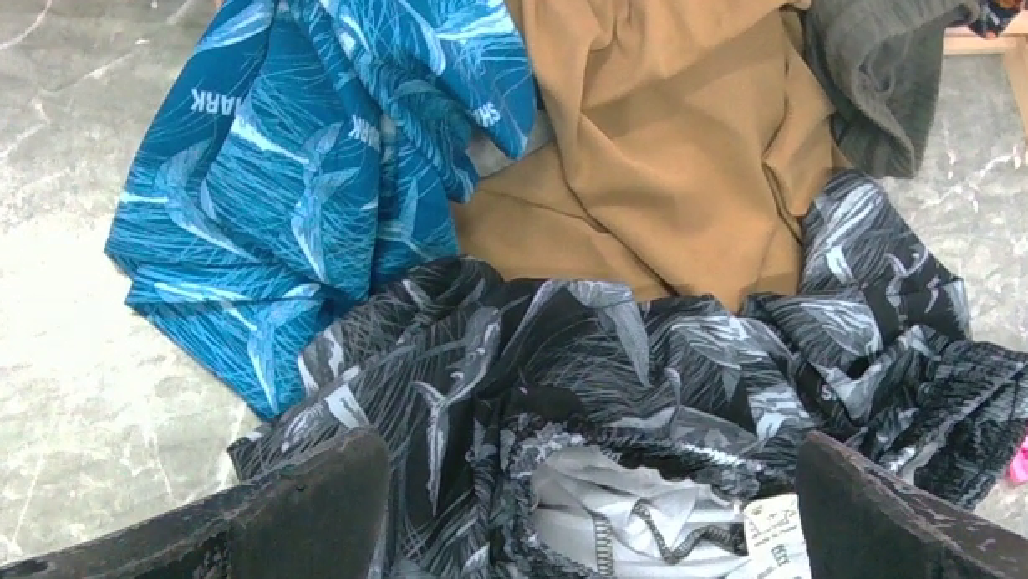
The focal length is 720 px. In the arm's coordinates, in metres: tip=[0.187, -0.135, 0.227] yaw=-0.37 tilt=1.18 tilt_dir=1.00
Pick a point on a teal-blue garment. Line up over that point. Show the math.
Teal-blue garment: at (300, 171)
Where the gripper would land: (434, 485)
Offset right in the picture ≈ -0.064 m
Offset up in the picture ≈ 0.125 m
Picture right, in the arm's axes = (cos(yaw), sin(yaw)) = (cos(-0.37), sin(-0.37)) = (0.932, -0.362)
Picture up, in the arm's axes = (-sin(yaw), cos(yaw)) = (0.362, 0.932)
Move = offset right * picture right + offset up * picture up = -0.064 * (0.932, -0.362) + 0.125 * (0.362, 0.932) = (-0.014, 0.140) m
Goal = tip + move = (0.187, -0.135) + (-0.014, 0.140) = (0.173, 0.005) m
Length of the move = sqrt((-0.014)^2 + 0.140^2) = 0.141 m
Lined up already (within 0.02 m)? 0.141 >= 0.02, so no
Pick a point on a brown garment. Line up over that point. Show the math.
Brown garment: at (659, 201)
Where the gripper would land: (434, 485)
Offset right in the picture ≈ 0.114 m
Offset up in the picture ≈ 0.159 m
Picture right, in the arm's axes = (cos(yaw), sin(yaw)) = (cos(-0.37), sin(-0.37)) = (0.932, -0.362)
Picture up, in the arm's axes = (-sin(yaw), cos(yaw)) = (0.362, 0.932)
Move = offset right * picture right + offset up * picture up = 0.114 * (0.932, -0.362) + 0.159 * (0.362, 0.932) = (0.164, 0.107) m
Goal = tip + move = (0.187, -0.135) + (0.164, 0.107) = (0.351, -0.028) m
Length of the move = sqrt(0.164^2 + 0.107^2) = 0.196 m
Lined up already (within 0.02 m)? 0.196 >= 0.02, so no
